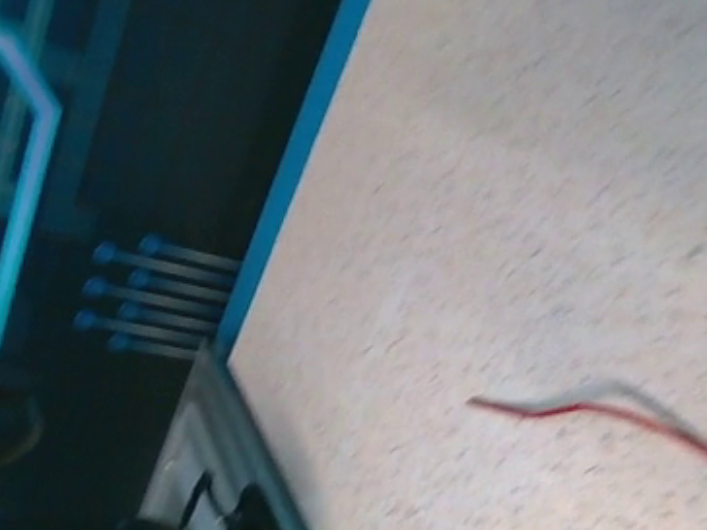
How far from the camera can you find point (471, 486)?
0.407 meters

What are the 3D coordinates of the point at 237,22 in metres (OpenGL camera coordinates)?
(-0.102, 0.212, -0.679)

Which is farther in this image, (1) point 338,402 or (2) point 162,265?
(2) point 162,265

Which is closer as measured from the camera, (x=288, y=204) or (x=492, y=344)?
(x=492, y=344)

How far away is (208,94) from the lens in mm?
695

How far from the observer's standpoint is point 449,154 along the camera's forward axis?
1.615ft

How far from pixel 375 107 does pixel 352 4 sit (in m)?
0.142

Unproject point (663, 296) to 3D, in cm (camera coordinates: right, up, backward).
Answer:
(13.4, -1.4, -33.3)

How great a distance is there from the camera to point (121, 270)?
0.734 meters

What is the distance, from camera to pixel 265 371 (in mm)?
657

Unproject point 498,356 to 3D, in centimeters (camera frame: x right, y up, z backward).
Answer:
(7.8, -5.0, -41.2)

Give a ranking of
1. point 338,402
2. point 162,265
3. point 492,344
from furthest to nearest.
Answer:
point 162,265, point 338,402, point 492,344

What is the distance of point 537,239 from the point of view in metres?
0.406

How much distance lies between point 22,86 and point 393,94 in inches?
12.30

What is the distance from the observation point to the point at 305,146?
703 millimetres

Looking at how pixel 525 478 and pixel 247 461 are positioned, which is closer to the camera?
pixel 525 478

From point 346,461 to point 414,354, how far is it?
9.7 cm

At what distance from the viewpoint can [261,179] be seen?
75.0 cm

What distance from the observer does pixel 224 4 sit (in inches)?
26.33

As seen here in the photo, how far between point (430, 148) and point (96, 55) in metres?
0.314

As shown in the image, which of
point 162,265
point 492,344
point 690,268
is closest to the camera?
point 690,268

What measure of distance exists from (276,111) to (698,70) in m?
0.448

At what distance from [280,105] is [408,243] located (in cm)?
27.6
